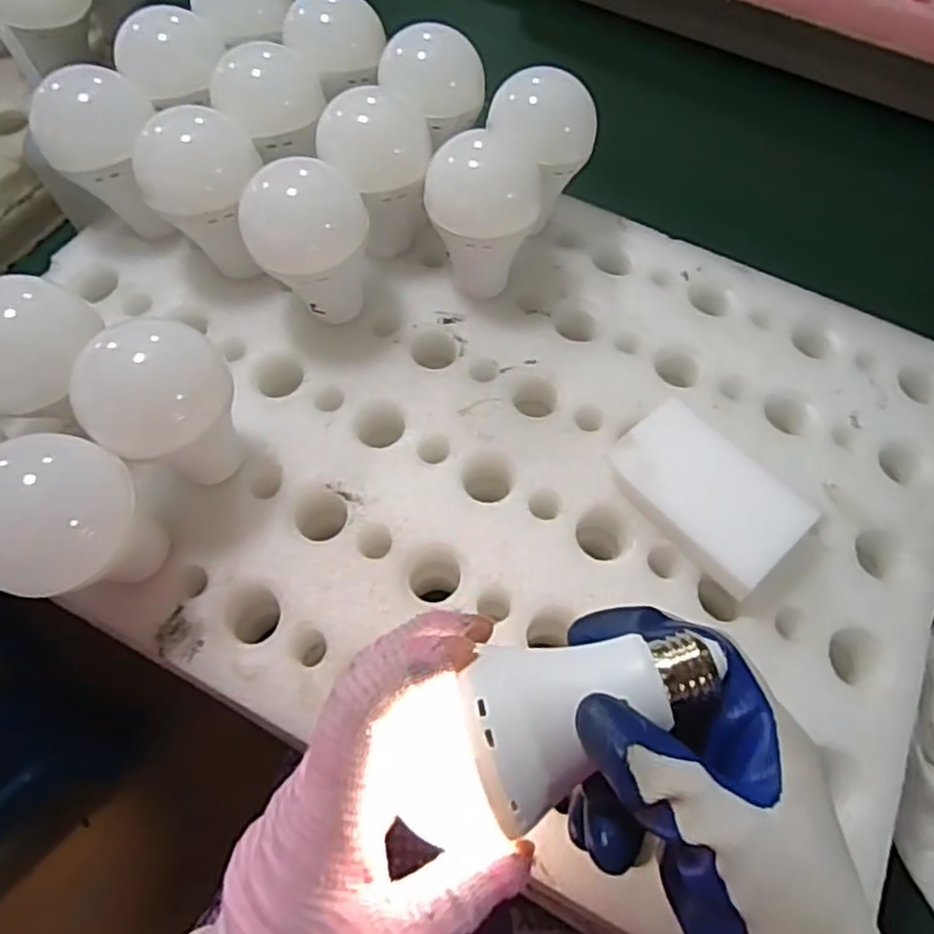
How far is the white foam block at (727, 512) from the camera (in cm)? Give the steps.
Opposite edges: (633, 426), (782, 560)
Actual size ~ 10.5 cm
Size in pixels = sqrt((782 - 633)**2 + (560 - 426)**2) = 200 px
Focal length ~ 690 px
Depth = focal length * actual size / size in pixels = 690 * 10.5 / 200 = 36.2 cm
